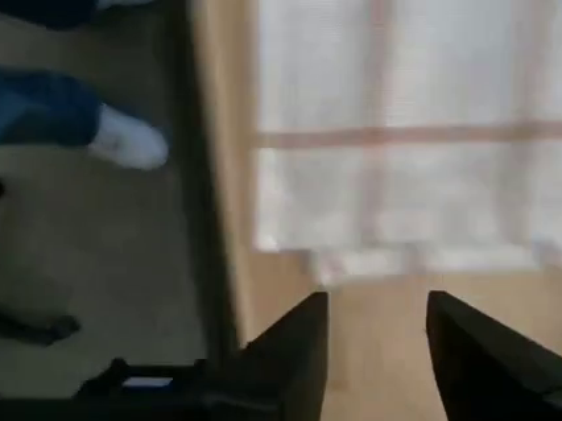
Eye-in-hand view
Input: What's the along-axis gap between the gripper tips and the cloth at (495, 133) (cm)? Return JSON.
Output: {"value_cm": 7.4}
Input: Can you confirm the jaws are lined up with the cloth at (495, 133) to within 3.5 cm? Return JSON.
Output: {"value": false}
